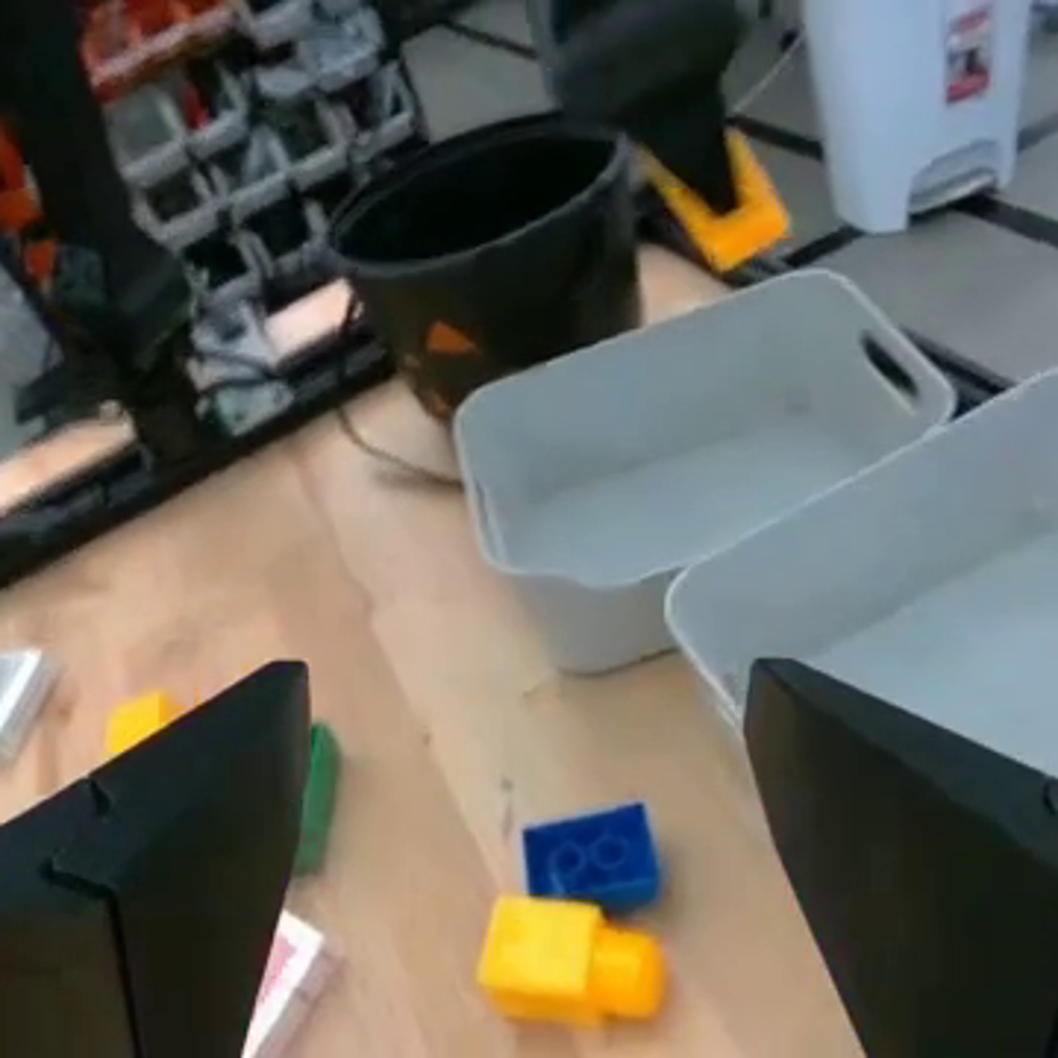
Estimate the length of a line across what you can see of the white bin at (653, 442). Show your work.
True span ≈ 21.5 cm
Opposite edges: (499, 568), (879, 311)
Span in the image = √((879 - 499)² + (568 - 311)²) = 459 px
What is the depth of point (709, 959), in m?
0.33
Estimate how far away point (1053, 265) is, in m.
1.78
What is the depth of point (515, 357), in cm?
51.3
